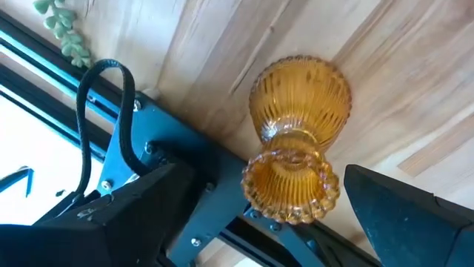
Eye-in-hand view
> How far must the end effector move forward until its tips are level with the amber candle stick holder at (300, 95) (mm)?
Around 42 mm
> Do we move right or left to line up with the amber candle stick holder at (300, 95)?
Right
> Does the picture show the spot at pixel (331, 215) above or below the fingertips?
Below
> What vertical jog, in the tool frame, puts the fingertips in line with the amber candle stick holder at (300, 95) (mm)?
Up: 30 mm
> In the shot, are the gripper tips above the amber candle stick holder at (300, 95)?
No
